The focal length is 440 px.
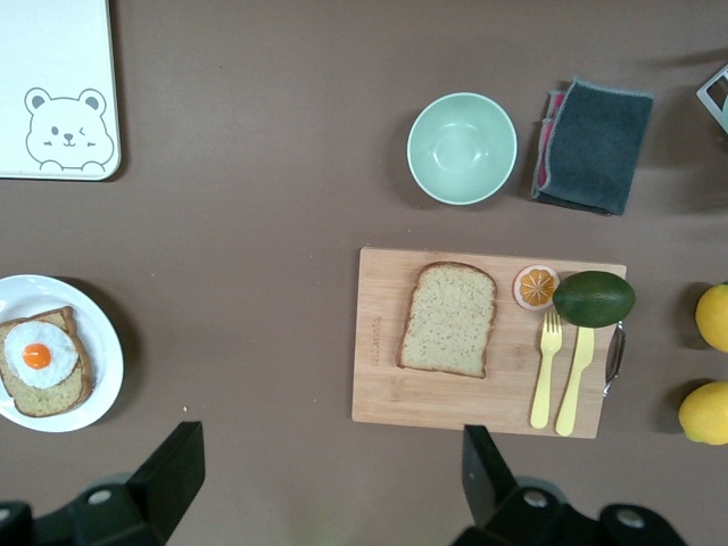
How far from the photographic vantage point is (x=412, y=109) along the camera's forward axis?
1.750 ft

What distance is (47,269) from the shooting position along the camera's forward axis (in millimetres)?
601

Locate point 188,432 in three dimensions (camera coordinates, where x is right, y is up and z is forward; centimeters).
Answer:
(-5.6, -5.0, 13.8)

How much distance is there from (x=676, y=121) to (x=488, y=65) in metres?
0.233

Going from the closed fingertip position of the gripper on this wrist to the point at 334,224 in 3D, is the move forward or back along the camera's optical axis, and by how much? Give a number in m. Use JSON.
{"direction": "forward", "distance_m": 0.402}

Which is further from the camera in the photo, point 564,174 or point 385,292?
point 385,292

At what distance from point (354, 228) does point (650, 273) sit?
0.380 m

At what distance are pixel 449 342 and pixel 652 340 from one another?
0.868ft

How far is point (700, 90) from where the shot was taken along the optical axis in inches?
20.05

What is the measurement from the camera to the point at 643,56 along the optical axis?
19.96 inches

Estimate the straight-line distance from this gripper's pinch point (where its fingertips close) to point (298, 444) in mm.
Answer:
506

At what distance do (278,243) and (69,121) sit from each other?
12.08 inches

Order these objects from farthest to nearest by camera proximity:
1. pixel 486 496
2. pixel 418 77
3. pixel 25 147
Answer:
1. pixel 25 147
2. pixel 418 77
3. pixel 486 496

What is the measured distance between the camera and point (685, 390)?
579 mm

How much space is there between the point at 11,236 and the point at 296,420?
464 mm

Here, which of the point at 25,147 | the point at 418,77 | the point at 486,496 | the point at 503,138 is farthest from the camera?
the point at 25,147

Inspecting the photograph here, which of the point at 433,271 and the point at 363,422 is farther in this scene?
the point at 363,422

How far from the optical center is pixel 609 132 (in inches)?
19.90

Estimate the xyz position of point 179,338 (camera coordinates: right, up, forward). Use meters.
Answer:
(-0.260, -0.088, 0.608)

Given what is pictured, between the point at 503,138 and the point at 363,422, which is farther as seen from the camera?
the point at 363,422

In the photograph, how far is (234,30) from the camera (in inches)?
20.80

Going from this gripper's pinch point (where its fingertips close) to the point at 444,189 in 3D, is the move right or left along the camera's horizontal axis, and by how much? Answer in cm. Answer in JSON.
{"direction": "right", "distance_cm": 10.3}

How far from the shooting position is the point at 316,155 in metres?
0.550

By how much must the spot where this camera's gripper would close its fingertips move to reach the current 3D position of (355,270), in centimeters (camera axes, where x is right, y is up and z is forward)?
(-0.4, 6.6, 41.1)

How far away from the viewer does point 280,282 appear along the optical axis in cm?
58.4

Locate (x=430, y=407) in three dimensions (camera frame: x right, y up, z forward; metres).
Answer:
(0.086, -0.180, 0.594)

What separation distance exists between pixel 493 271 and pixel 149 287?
0.457 metres
